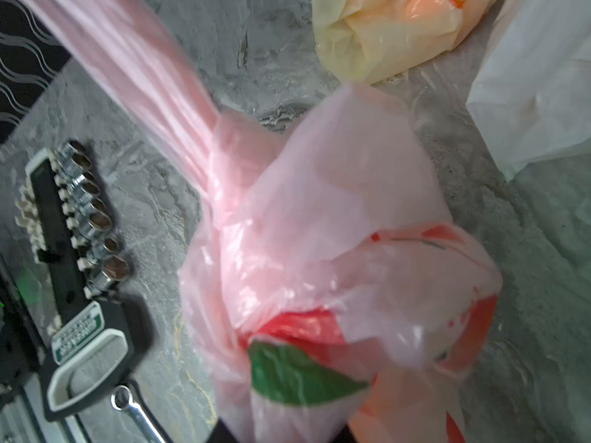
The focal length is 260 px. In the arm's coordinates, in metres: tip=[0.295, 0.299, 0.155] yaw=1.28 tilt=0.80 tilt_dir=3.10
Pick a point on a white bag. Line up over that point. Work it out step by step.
White bag: pixel (569, 93)
Spot straight below the gripper: (326, 326)
Offset right in the image: about 0.163 m
Offset up in the image: about 0.134 m
Image right, in the arm's axes = (cos(yaw), sin(yaw)) = (cos(1.28), sin(1.28)) = (0.287, 0.958)
Image up, in the arm's axes = (-sin(yaw), cos(yaw)) = (-0.958, 0.287)
Move = offset right * image right + offset up * image up = 0.163 * (0.287, 0.958) + 0.134 * (-0.958, 0.287) = (-0.082, 0.195) m
Target = tip + move = (0.295, 0.299) + (-0.082, 0.195) = (0.213, 0.494) m
Distance to move = sqrt((-0.082)^2 + 0.195^2) = 0.212 m
Lined up already (within 0.02 m)? 0.212 >= 0.02, so no
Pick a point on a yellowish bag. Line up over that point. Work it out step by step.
Yellowish bag: pixel (381, 26)
Spot straight below the gripper: (326, 326)
Offset right in the image: about 0.066 m
Offset up in the image: about 0.240 m
Image right, in the arm's axes = (cos(yaw), sin(yaw)) = (cos(1.28), sin(1.28)) = (0.287, 0.958)
Image up, in the arm's axes = (-sin(yaw), cos(yaw)) = (-0.958, 0.287)
Move = offset right * image right + offset up * image up = 0.066 * (0.287, 0.958) + 0.240 * (-0.958, 0.287) = (-0.211, 0.132) m
Target = tip + move = (0.295, 0.299) + (-0.211, 0.132) = (0.084, 0.431) m
Distance to move = sqrt((-0.211)^2 + 0.132^2) = 0.249 m
Lined up already (within 0.02 m)? 0.249 >= 0.02, so no
